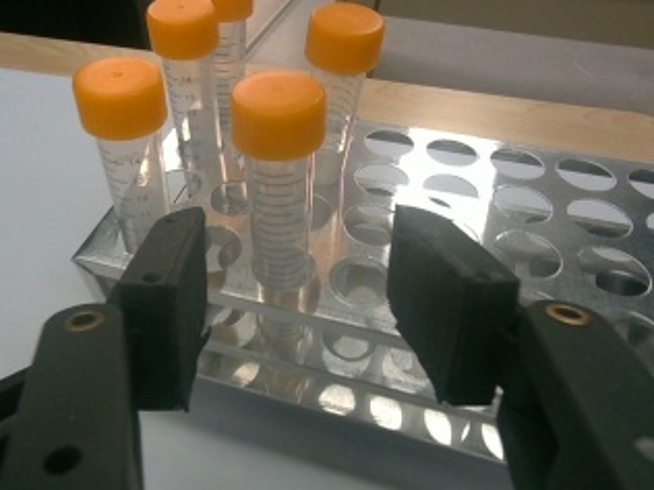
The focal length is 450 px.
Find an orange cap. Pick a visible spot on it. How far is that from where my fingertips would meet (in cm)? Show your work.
Where the fingertips would meet: at (302, 274), depth ~ 11.2 cm
Orange cap: at (344, 34), depth ~ 11.7 cm
Forward = object depth - fingertip depth = 11.7 - 11.2 = 0.5 cm
Right of the fingertips ~ 1.1 cm
Down from the fingertips ~ -6.2 cm
Total distance = sqrt(forward**2 + right**2 + down**2) = sqrt(0.5**2 + 1.1**2 + (-6.2)**2) = 6.3 cm
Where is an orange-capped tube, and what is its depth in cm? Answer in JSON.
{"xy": [278, 100], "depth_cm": 9.3}
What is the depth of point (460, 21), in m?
1.272
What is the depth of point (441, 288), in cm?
7.9
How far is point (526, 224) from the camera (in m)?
0.143
